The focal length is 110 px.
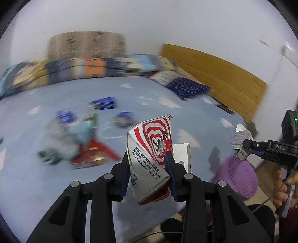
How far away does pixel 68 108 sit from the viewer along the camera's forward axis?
1.293ft

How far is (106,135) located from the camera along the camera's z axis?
330mm

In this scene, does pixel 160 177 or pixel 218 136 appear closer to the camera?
pixel 160 177

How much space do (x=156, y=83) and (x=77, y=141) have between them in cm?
81.8

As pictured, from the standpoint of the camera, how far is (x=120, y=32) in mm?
916

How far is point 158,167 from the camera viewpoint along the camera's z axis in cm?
8.7

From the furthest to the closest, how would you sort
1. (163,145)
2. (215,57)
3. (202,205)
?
(215,57), (163,145), (202,205)

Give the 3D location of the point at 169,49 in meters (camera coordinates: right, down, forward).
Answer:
(0.264, -0.953, 1.216)

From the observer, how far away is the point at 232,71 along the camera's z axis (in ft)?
2.31

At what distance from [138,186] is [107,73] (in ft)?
2.95

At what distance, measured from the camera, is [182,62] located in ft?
3.65

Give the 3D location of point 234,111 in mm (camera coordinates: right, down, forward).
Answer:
(654, -96, 688)

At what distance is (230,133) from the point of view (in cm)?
50.6

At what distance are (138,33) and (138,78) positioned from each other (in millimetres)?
664

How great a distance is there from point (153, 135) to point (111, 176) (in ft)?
0.19

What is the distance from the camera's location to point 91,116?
35.1cm

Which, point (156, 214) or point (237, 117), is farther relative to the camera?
point (237, 117)
